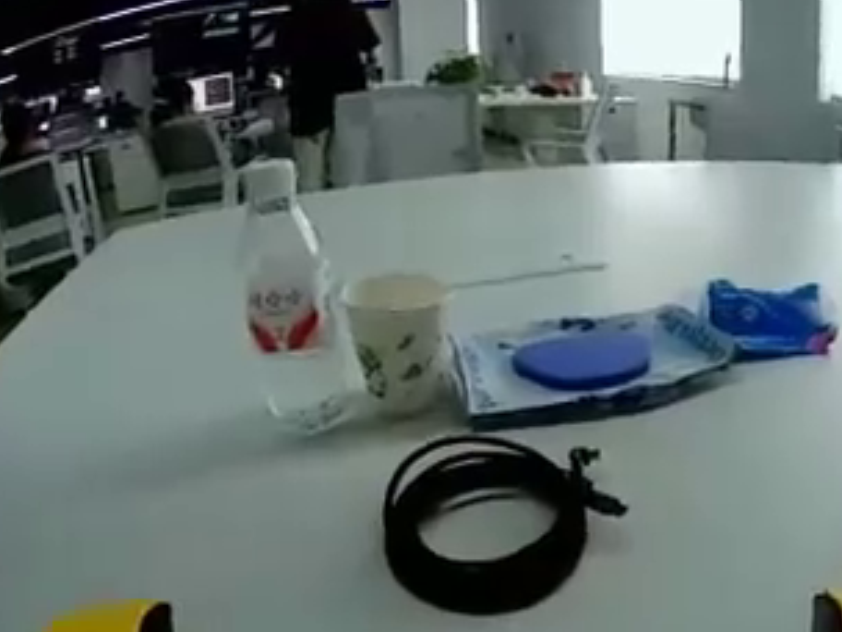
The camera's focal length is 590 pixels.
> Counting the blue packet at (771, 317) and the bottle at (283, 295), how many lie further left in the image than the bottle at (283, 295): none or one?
None.
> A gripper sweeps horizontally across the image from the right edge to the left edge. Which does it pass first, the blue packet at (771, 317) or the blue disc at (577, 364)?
The blue packet.
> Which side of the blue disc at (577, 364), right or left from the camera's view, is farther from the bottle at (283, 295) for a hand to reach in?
Right.
